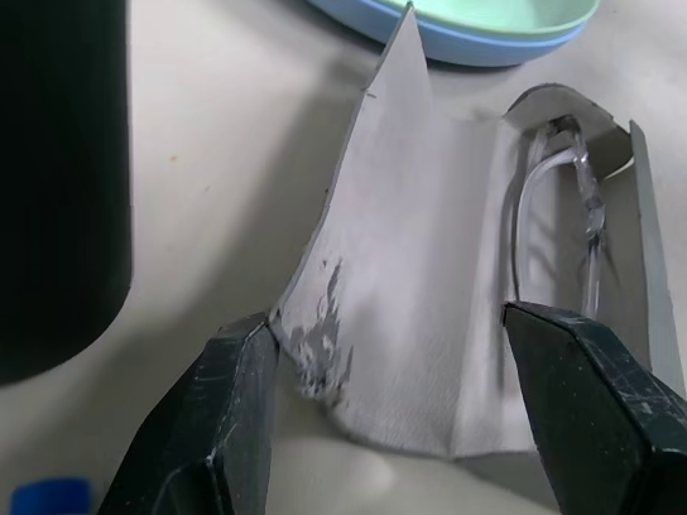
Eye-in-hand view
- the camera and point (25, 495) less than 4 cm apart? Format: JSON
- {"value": false}
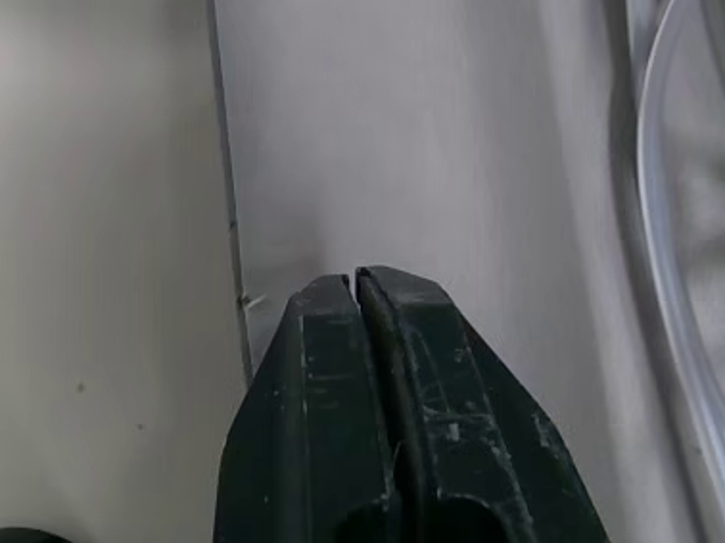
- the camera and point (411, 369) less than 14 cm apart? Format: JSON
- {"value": true}
